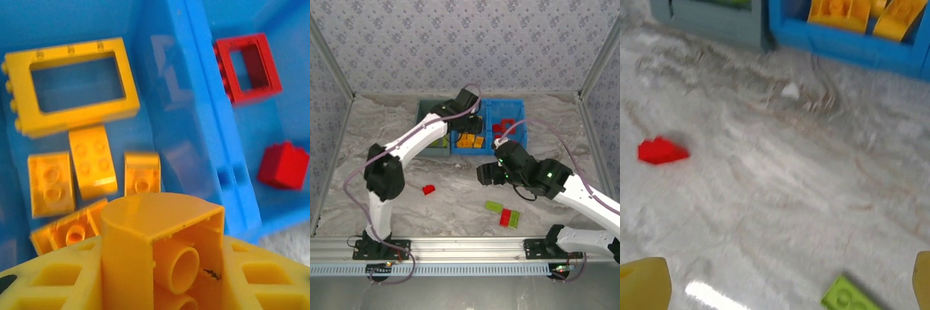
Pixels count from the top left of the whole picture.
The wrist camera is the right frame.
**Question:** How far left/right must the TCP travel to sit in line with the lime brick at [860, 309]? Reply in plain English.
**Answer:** The arm's lateral step to align the jaws with the lime brick at [860, 309] is 6 cm to the right.

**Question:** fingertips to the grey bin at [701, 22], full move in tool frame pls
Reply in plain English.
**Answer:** To touch the grey bin at [701, 22], the robot must shift its gripper 10 cm to the left, 5 cm up and 31 cm forward.

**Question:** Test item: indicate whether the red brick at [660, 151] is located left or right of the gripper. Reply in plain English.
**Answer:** To bring the tool in line with the red brick at [660, 151], nudge it left.

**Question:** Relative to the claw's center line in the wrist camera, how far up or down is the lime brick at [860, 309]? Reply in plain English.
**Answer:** In tool coordinates, the vertical delta from the gripper's pointing axis to the lime brick at [860, 309] is 18 cm down.

